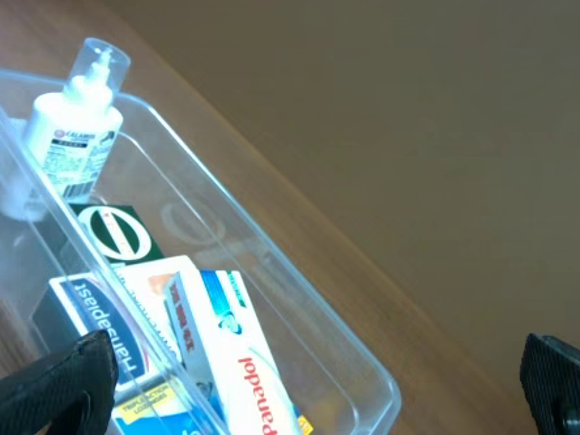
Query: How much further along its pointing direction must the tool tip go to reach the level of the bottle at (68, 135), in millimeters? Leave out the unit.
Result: 200
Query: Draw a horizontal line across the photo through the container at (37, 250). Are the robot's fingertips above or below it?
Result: Below
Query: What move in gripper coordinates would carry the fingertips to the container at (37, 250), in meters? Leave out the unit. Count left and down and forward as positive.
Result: (+0.177, +0.061, +0.143)
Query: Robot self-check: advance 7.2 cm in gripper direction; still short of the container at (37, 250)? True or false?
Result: True
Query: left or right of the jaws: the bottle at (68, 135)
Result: left
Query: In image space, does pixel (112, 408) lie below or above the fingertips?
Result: Below
